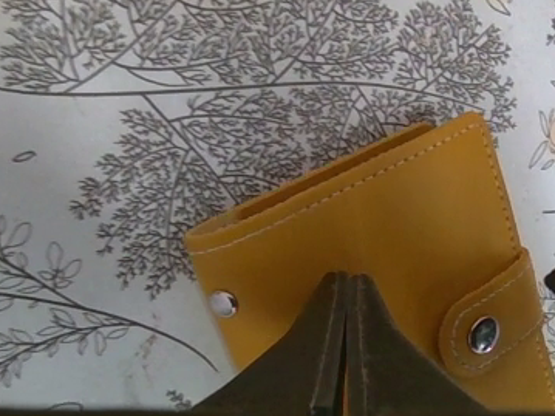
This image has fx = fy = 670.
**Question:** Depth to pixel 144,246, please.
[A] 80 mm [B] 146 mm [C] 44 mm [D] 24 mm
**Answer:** B

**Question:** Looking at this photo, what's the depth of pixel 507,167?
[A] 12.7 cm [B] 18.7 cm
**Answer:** B

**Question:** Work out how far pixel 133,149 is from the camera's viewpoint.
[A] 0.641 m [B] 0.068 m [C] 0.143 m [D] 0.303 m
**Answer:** C

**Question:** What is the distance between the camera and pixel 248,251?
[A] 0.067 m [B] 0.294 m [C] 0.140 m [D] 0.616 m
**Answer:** C

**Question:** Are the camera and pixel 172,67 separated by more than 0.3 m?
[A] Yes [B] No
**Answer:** B

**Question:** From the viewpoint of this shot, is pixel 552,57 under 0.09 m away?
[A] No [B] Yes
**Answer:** A

